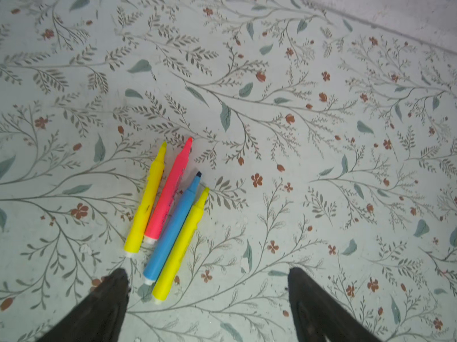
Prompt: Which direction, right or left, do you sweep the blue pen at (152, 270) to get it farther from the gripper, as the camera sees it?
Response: left

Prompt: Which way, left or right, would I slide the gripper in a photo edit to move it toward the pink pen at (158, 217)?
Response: left

